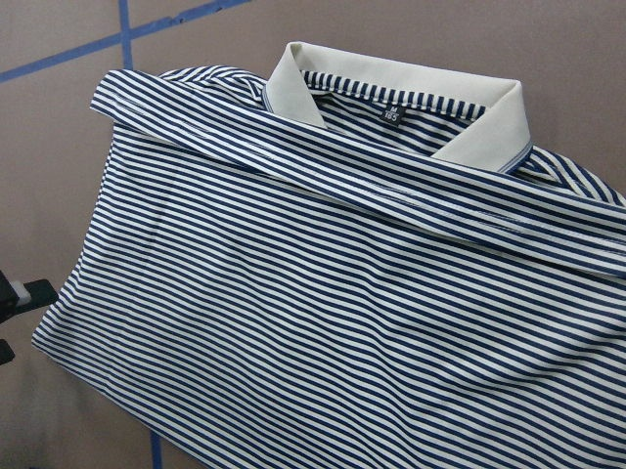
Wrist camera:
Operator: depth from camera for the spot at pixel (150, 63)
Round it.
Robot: Approx. 0.39 m
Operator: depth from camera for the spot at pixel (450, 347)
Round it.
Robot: Approx. 0.28 m
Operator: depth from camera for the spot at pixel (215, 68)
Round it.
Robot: Approx. 0.35 m
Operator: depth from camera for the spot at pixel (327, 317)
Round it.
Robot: Approx. 0.31 m
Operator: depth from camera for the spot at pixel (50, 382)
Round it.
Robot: Approx. 0.43 m
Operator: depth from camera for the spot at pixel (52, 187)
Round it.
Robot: Approx. 0.43 m
